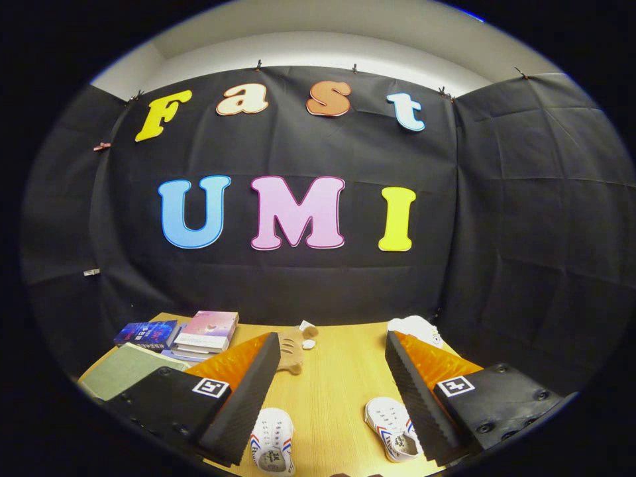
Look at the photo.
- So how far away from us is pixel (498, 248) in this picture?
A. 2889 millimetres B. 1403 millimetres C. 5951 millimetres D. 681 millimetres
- D.
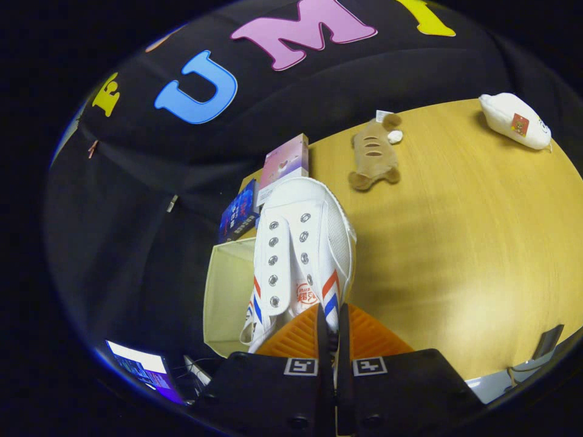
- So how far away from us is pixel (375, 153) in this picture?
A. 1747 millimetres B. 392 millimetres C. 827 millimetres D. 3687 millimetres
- B.
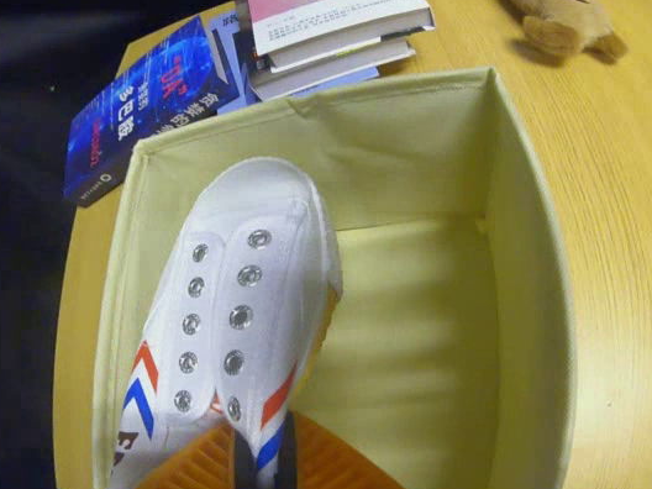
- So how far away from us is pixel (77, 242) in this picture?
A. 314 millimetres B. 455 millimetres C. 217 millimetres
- B.
